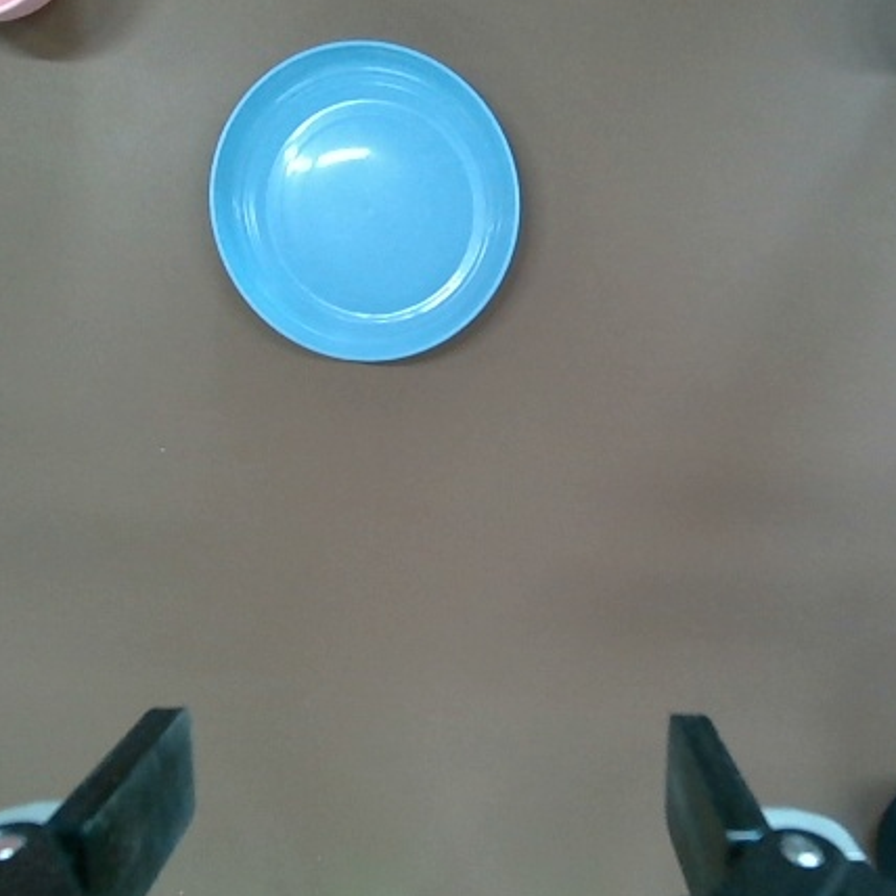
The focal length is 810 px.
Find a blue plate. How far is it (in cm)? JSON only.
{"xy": [363, 172], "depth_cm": 53.2}
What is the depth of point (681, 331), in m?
0.56
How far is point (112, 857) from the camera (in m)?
0.12
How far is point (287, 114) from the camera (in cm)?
52.2
